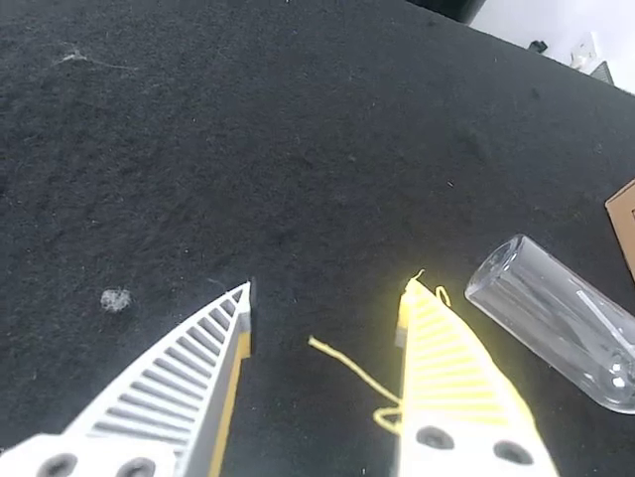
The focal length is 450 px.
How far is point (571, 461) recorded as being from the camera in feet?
0.666

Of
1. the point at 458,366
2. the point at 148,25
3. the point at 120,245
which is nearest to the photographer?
the point at 458,366

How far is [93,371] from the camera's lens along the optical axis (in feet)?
0.579

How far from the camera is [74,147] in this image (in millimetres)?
222

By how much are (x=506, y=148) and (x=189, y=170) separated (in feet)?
0.713

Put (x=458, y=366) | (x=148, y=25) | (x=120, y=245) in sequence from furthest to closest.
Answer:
(x=148, y=25) → (x=120, y=245) → (x=458, y=366)

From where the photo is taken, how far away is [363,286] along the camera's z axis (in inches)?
8.91

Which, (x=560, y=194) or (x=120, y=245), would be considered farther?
(x=560, y=194)

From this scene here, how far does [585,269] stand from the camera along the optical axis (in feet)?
0.888

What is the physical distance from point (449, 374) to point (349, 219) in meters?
0.149

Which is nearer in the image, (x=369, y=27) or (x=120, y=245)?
(x=120, y=245)

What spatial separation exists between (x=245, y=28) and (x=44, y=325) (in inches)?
8.93

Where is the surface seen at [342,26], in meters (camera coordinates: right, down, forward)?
(0.029, -0.155, 0.340)

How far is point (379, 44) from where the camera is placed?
13.41 inches

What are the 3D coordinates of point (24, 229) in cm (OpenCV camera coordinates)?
(-12.0, -0.1, 19.4)

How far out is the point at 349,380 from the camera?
0.651 feet

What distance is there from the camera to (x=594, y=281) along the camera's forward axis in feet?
0.872

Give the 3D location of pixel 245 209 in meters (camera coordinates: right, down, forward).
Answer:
(-0.030, -0.012, 0.229)

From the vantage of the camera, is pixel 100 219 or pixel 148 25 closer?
pixel 100 219

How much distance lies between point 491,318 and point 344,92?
166 millimetres

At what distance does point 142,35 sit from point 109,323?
0.606 ft

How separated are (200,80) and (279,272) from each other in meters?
0.132

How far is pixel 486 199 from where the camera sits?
0.281 metres
